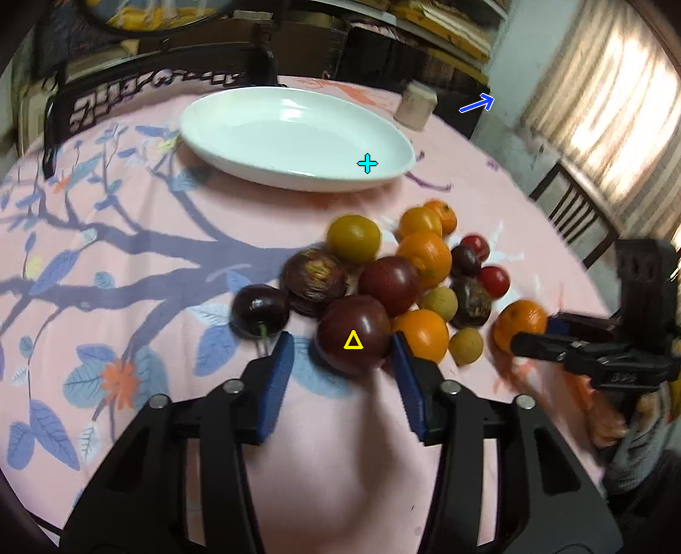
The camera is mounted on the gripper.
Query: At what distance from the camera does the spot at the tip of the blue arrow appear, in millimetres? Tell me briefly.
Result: Looks like 1176mm.
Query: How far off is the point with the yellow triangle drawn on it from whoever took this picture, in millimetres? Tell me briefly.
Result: 112mm or so.
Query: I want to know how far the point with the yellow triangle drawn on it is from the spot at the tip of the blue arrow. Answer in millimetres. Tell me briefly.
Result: 1794mm
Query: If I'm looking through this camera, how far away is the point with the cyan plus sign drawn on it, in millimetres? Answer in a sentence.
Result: The camera is 267mm from the point with the cyan plus sign drawn on it.
